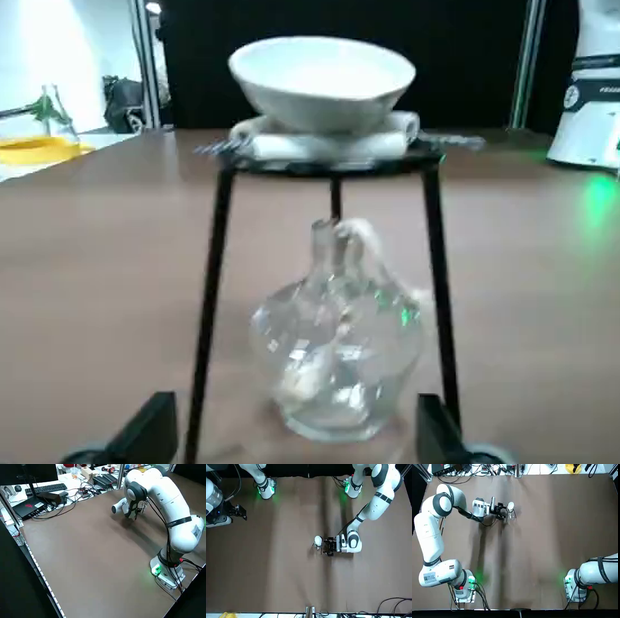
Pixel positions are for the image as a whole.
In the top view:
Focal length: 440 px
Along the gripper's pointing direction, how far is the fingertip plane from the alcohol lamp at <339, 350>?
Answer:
2.0 centimeters.
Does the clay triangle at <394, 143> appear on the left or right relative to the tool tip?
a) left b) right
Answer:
b
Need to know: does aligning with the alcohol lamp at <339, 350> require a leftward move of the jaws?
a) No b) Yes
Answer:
a
